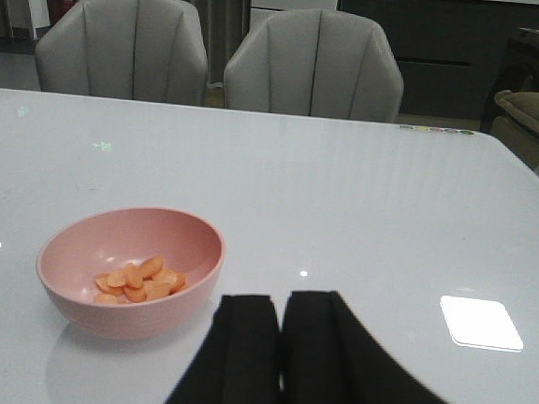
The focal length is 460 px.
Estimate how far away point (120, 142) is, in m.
0.724
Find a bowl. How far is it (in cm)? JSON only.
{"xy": [107, 240], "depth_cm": 40.8}
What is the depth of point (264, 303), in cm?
11.1
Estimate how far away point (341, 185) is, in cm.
62.6
